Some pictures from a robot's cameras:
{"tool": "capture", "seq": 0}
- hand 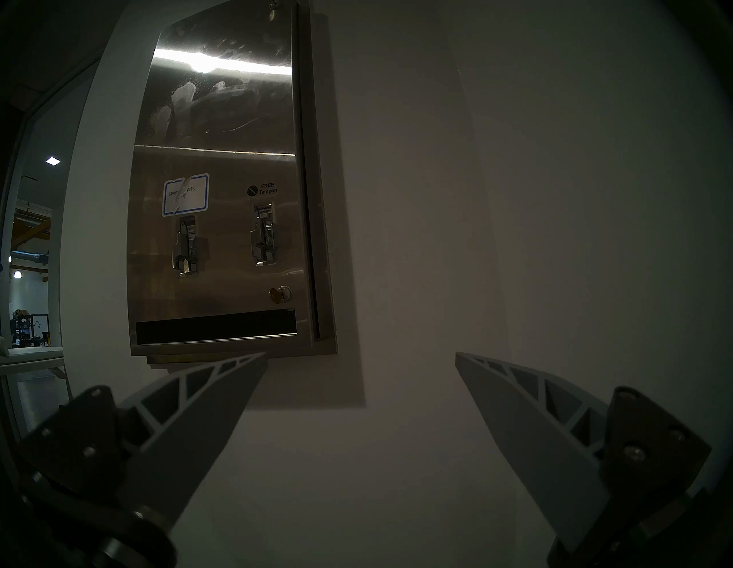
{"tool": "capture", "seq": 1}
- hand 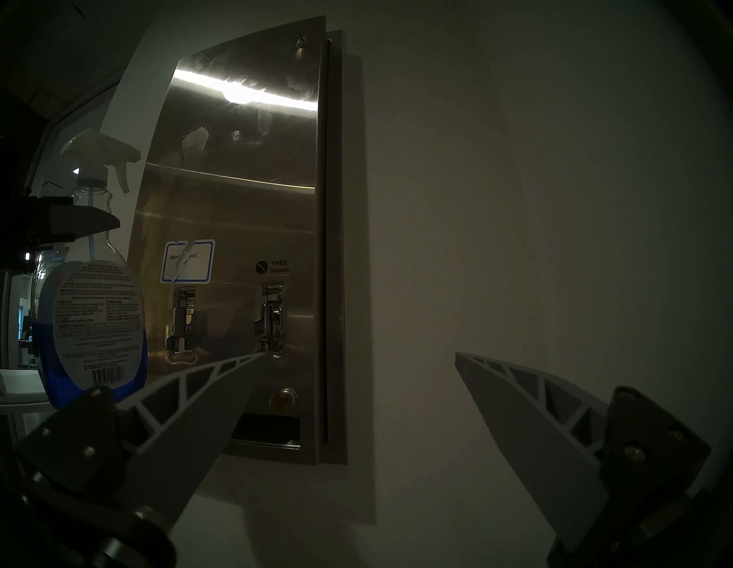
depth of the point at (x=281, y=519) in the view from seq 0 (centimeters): 39
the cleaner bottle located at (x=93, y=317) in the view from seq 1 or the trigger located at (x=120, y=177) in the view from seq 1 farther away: trigger
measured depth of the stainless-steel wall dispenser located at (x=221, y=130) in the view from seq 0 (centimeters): 40
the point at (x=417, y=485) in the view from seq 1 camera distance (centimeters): 31
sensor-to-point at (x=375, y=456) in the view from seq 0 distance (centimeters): 39
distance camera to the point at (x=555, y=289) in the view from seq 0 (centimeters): 38
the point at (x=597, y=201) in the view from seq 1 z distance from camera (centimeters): 33
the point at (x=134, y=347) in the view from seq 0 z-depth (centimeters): 39
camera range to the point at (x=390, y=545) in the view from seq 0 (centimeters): 37
